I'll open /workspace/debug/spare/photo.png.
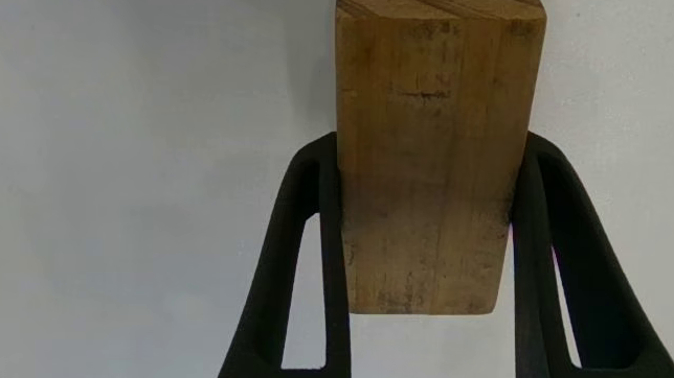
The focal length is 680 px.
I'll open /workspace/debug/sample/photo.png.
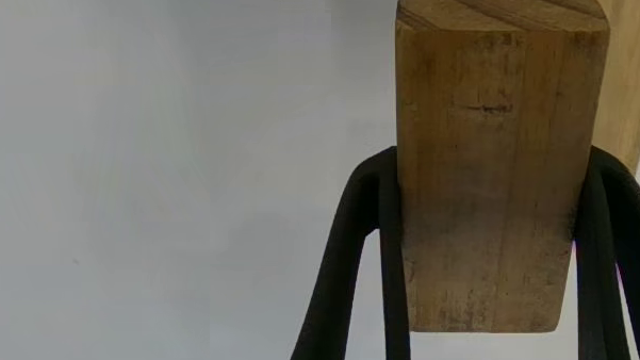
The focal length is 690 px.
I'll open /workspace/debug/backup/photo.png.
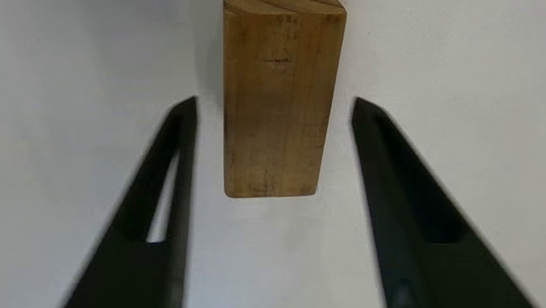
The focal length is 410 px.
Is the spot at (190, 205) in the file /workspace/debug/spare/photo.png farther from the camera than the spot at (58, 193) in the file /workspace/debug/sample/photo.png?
No.
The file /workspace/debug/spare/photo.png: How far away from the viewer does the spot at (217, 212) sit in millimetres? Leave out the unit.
219
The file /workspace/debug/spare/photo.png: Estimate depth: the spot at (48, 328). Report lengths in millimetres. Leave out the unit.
239
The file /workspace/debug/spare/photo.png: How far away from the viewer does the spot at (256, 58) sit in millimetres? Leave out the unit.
192
